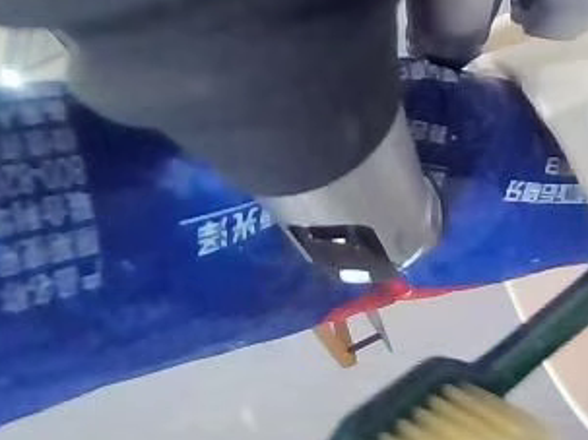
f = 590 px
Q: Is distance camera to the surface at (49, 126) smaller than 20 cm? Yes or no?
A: yes
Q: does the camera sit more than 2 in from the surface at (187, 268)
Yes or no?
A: yes
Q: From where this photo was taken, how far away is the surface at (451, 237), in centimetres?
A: roughly 13.5 cm
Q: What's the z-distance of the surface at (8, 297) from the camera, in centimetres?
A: roughly 10.1 cm
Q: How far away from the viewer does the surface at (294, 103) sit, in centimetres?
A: roughly 7.1 cm
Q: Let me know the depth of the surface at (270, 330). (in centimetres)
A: roughly 12.7 cm
